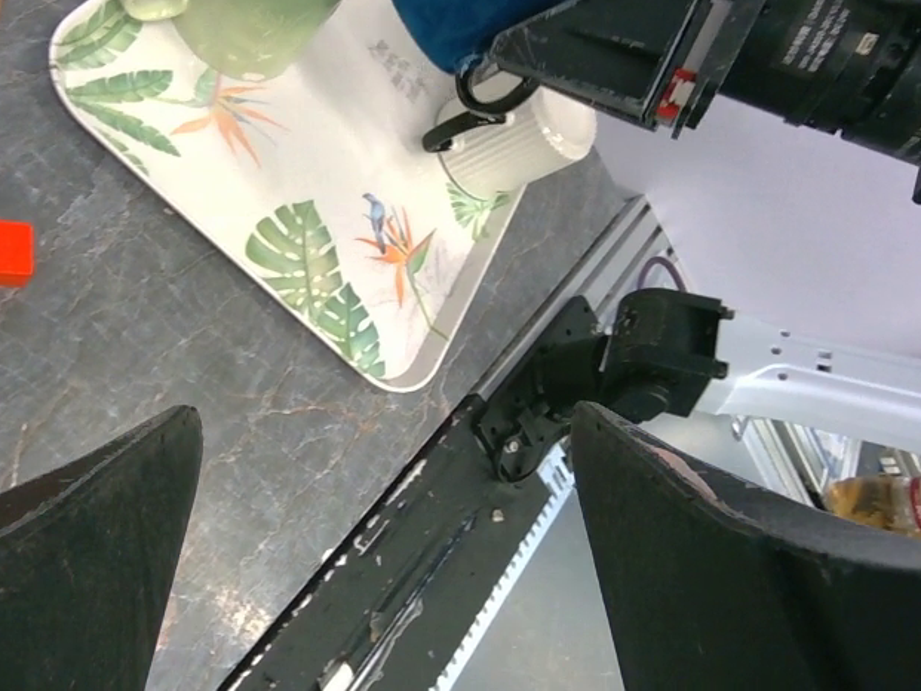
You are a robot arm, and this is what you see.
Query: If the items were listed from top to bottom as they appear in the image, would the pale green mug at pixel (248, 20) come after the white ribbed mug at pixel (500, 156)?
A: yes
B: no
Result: B
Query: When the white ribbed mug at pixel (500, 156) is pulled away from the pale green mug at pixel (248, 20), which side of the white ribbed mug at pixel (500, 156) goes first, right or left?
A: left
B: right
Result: B
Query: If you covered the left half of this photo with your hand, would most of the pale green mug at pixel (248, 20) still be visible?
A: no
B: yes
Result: A
